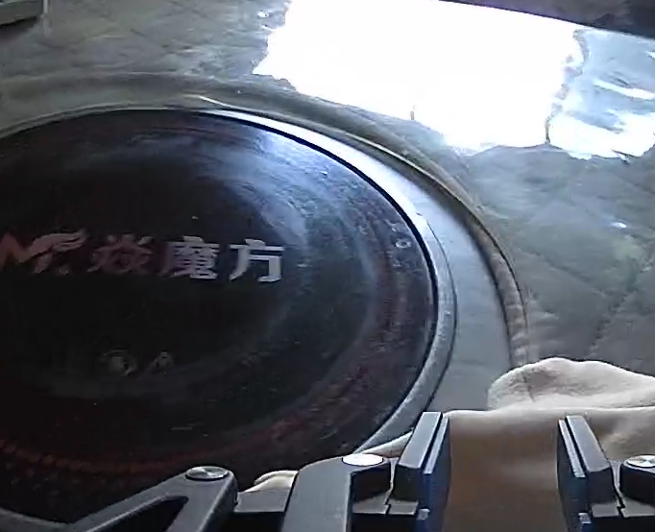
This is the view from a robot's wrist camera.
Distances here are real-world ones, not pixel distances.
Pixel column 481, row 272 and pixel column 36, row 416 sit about 0.175 m from each other.
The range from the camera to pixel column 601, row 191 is 0.340 m.
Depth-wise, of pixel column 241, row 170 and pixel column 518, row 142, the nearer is pixel column 241, row 170.
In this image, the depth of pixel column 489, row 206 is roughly 0.313 m.
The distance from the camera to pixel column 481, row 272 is 0.280 m.
